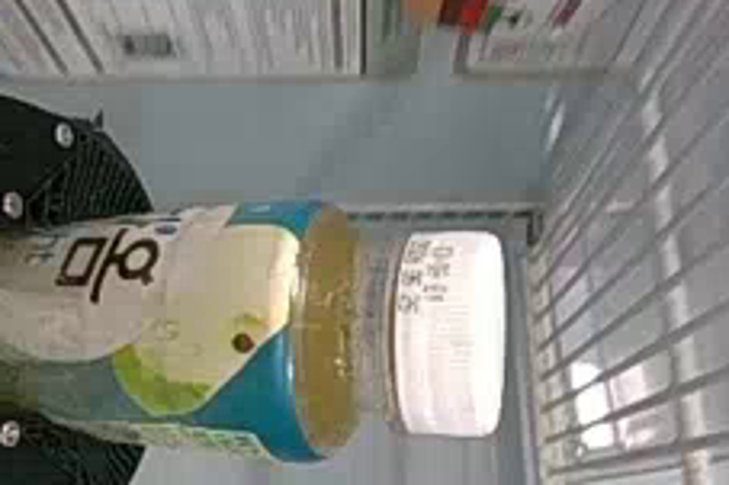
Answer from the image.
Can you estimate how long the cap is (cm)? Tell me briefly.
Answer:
The longest visible dimension of the cap is 4.1 centimeters.
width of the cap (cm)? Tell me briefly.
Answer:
The real width of the cap is roughly 2.2 centimeters.
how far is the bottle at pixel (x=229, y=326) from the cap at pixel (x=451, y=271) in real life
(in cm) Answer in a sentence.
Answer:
The segment joining the cap at pixel (x=451, y=271) and the bottle at pixel (x=229, y=326) has a length of 4.4 centimeters.
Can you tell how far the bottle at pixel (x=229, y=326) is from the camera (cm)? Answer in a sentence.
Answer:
The picture puts the bottle at pixel (x=229, y=326) at a depth of 13.4 centimeters.
